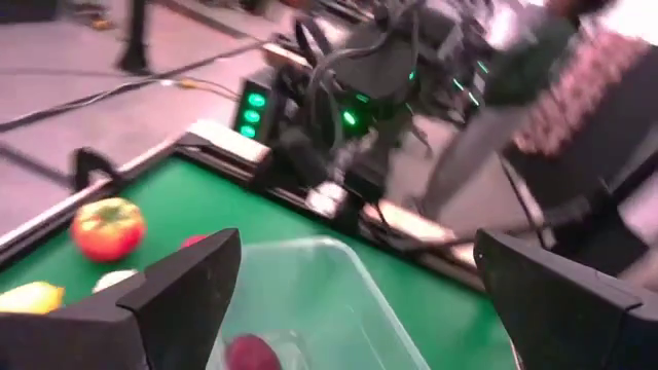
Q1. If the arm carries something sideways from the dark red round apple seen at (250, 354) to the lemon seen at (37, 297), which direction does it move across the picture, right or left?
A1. left

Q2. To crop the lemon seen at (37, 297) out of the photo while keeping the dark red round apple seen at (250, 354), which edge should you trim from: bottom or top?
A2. top

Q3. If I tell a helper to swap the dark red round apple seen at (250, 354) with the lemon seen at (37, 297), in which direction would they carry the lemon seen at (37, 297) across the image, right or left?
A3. right

